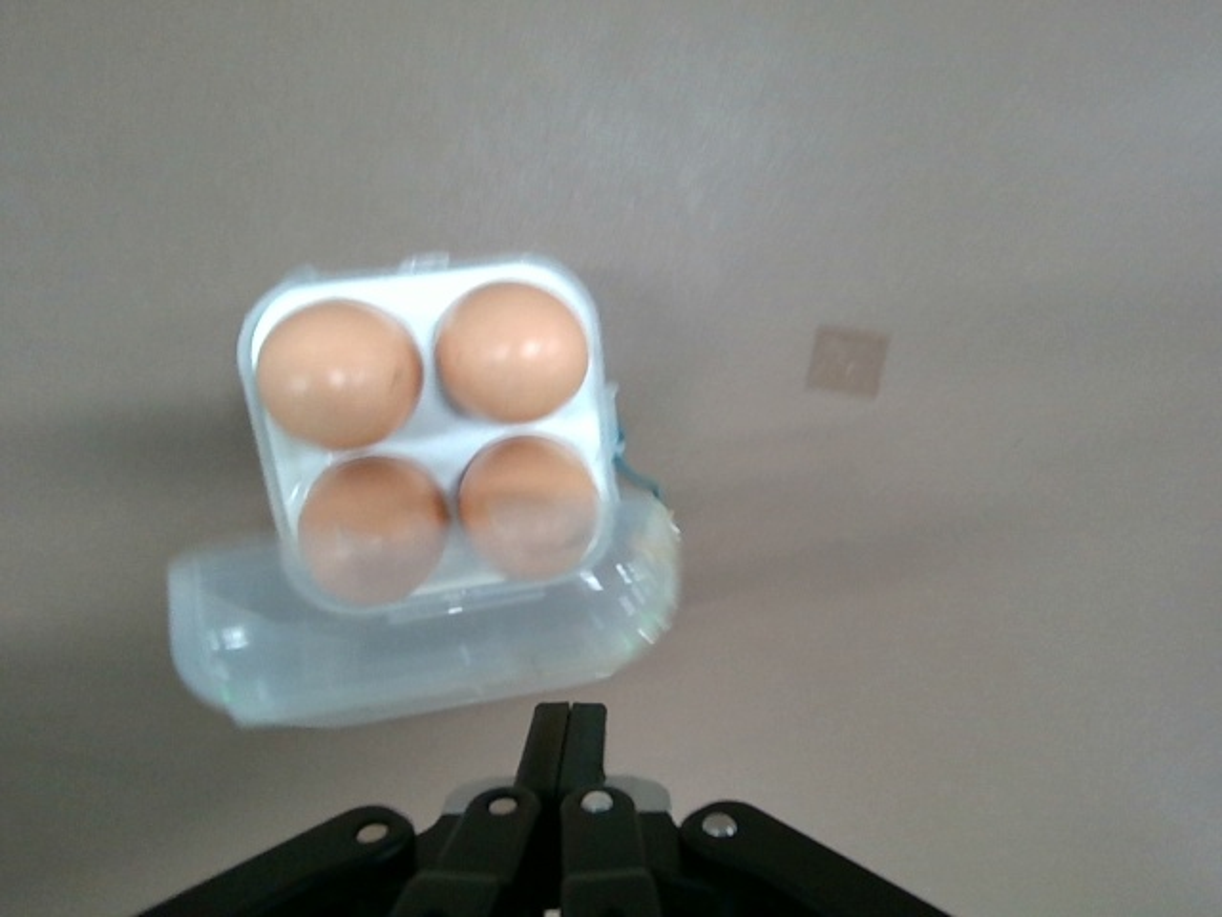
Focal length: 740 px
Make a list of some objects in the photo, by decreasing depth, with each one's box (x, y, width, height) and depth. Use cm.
- brown egg: [458, 437, 140, 142]; 20.9 cm
- brown egg: [298, 457, 151, 149]; 20.3 cm
- clear plastic egg container: [239, 256, 380, 359]; 20.2 cm
- brown egg: [435, 283, 153, 139]; 19.6 cm
- brown egg: [256, 300, 166, 149]; 18.9 cm

